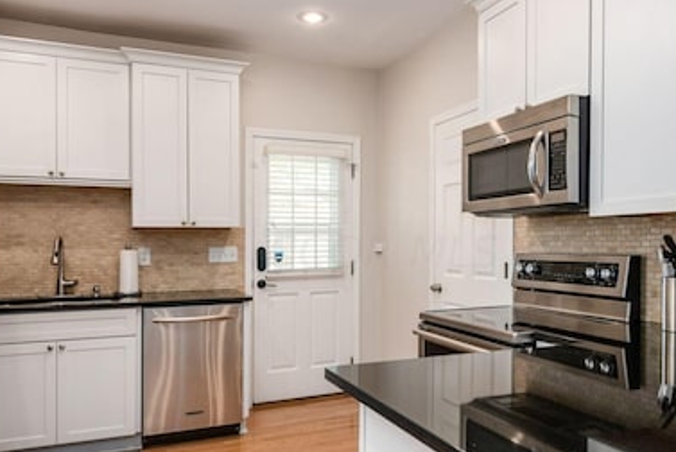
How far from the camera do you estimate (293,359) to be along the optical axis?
4.62 metres

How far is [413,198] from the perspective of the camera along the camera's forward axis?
4283mm

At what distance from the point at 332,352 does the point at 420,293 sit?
103 centimetres

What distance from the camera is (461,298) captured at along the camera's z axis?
11.9 feet

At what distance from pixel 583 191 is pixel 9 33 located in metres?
3.64

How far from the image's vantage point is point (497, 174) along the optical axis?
2618mm

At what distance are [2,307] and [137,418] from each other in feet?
3.19

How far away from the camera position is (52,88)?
3825 mm

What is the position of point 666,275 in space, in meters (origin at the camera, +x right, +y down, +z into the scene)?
(1.15, 0.17, 2.00)

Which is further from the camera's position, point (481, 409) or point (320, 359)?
point (320, 359)

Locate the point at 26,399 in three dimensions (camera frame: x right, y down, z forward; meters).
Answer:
(-1.72, 0.96, 3.40)

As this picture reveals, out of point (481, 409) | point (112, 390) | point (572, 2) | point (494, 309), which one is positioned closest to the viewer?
point (481, 409)

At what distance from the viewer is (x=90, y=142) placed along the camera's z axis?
390 cm

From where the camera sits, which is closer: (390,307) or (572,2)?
(572,2)

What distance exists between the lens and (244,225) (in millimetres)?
4498

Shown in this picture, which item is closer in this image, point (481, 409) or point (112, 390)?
point (481, 409)

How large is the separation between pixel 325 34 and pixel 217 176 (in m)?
1.21

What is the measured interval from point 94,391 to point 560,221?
2759 millimetres

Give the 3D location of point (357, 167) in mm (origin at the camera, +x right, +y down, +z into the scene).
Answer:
(168, -465, 4837)

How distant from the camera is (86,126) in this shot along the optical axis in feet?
12.8

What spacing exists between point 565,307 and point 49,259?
10.5ft

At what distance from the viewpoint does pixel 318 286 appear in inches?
186

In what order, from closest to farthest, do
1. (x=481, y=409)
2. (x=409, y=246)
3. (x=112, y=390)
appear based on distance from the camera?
(x=481, y=409), (x=112, y=390), (x=409, y=246)
